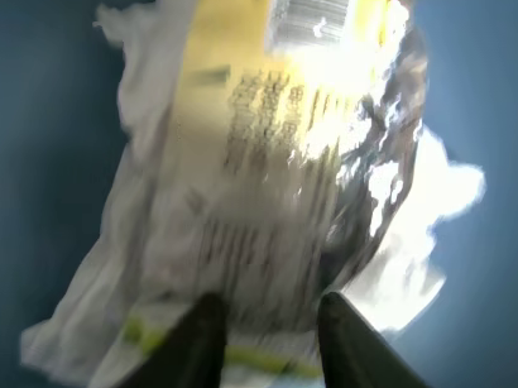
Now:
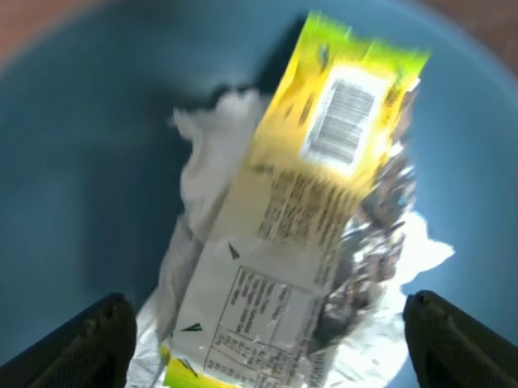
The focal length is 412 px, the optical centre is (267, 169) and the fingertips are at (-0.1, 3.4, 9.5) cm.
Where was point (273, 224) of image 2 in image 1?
[242, 153]
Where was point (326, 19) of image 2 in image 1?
out of view
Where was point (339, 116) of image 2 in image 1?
out of view
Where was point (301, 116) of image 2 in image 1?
out of view
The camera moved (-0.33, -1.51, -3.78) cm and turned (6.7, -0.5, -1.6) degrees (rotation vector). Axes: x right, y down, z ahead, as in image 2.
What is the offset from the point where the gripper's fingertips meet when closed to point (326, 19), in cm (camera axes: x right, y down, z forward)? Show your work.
Same point in image 1: out of view, so can't triangulate
Depth by eye ≈ 14.8 cm
Right of the camera = (x - centre x) · depth / focal length = (326 - 267) · 14.8 / 412 = 2.1 cm
Down from the camera = (y - centre y) · depth / focal length = (19 - 169) · 14.8 / 412 = -5.4 cm
Offset = (right, down, depth) - fingertips = (2.1, -5.4, 14.8) - (-0.1, 3.4, 9.5) = (2.2, -8.8, 5.3) cm
If I closed now, would that point be between the fingertips? no
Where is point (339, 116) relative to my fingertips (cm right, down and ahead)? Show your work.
Same point in image 1: out of view, so can't triangulate
Depth by eye ≈ 12.7 cm
Right of the camera = (x - centre x) · depth / focal length = (339 - 267) · 12.7 / 412 = 2.2 cm
Down from the camera = (y - centre y) · depth / focal length = (116 - 169) · 12.7 / 412 = -1.6 cm
Offset = (right, down, depth) - fingertips = (2.2, -1.6, 12.7) - (-0.1, 3.4, 9.5) = (2.3, -5.0, 3.2) cm
If I closed now, would that point be between the fingertips? no
